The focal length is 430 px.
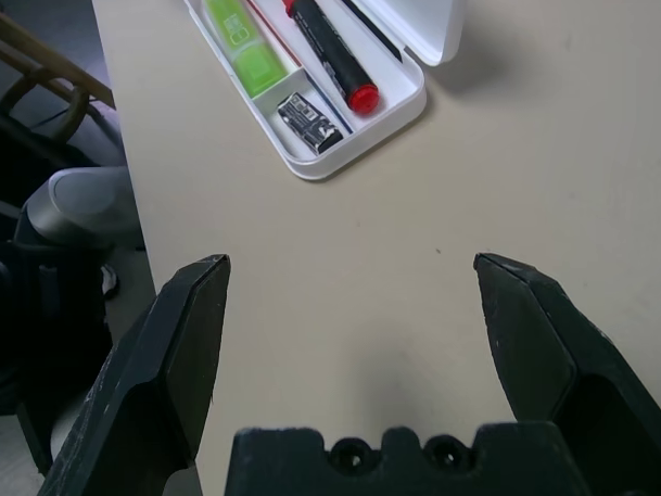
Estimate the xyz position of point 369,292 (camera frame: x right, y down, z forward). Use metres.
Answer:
(0.018, 0.020, 0.197)

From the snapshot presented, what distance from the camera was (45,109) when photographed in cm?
148.7

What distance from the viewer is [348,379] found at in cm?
18.4

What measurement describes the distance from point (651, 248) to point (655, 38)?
0.352 feet

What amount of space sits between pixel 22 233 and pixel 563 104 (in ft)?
1.529

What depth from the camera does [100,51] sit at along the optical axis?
1.468 m

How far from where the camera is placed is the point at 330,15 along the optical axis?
26.1cm

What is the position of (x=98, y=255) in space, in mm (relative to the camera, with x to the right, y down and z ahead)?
(-248, 8, 449)

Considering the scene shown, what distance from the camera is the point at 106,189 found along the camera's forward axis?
0.442 metres

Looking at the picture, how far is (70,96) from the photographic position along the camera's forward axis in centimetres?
123.4

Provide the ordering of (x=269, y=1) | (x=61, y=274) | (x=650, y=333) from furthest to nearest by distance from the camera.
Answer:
(x=61, y=274) > (x=269, y=1) > (x=650, y=333)

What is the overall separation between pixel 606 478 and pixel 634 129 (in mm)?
174

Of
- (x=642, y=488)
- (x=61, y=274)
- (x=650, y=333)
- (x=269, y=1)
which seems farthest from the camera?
(x=61, y=274)

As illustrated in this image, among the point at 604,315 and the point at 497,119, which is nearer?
the point at 604,315

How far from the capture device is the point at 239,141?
0.250 meters

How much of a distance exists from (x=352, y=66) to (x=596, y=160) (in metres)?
0.128

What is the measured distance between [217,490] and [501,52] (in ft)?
0.832

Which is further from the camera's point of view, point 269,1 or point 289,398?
point 269,1

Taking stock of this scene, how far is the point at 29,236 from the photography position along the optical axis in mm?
410

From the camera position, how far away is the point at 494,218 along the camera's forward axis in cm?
19.5

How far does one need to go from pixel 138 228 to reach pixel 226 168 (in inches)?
10.13

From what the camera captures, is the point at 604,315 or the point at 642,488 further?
the point at 604,315

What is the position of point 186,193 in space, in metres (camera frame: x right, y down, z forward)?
(-0.083, -0.031, 0.245)
